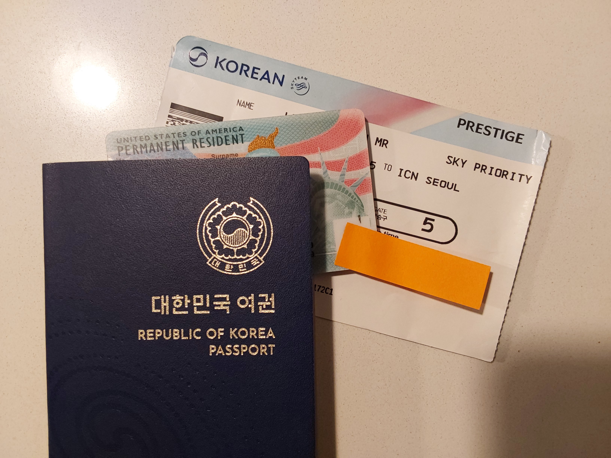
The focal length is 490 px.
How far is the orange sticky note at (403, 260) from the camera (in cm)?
16.8
